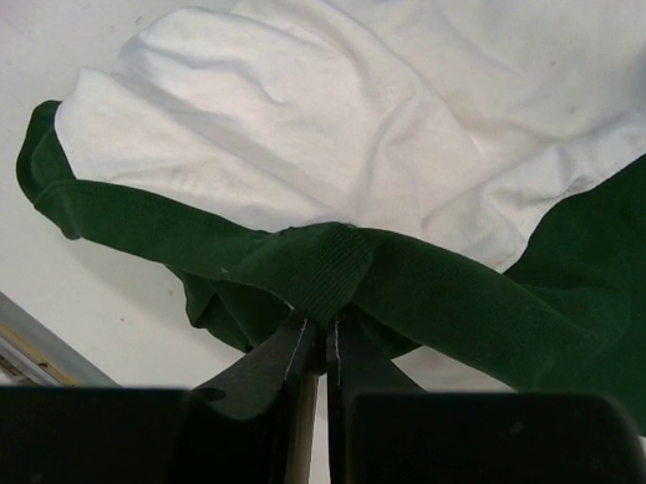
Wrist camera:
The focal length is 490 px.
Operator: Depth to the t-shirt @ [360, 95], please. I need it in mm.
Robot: 235mm from the camera.
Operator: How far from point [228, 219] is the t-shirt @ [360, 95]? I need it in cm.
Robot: approx 9.1cm
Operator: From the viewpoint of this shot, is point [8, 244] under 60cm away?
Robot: yes
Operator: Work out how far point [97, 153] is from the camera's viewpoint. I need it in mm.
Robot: Its depth is about 203mm.
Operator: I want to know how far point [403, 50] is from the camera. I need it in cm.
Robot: It's about 24.4cm away.
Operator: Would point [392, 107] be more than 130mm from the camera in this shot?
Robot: yes
